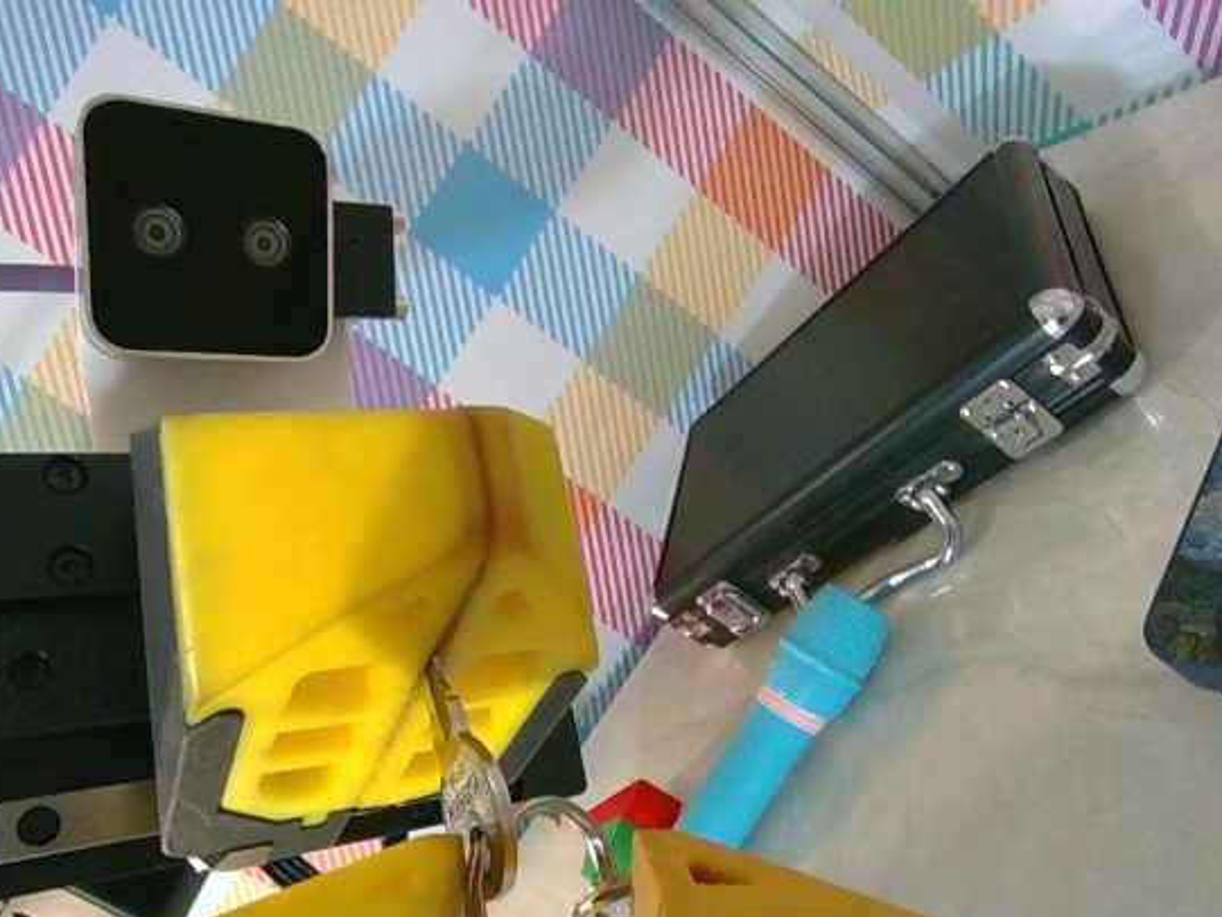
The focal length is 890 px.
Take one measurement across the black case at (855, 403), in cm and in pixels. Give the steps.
True size ~ 29.0 cm
Edge pixels: (669, 524), (1095, 250)
Size in pixels = sqrt((1095 - 669)**2 + (524 - 250)**2) = 507 px
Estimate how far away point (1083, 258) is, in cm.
42.6
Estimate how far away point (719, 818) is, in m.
0.445
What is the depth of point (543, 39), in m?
0.713
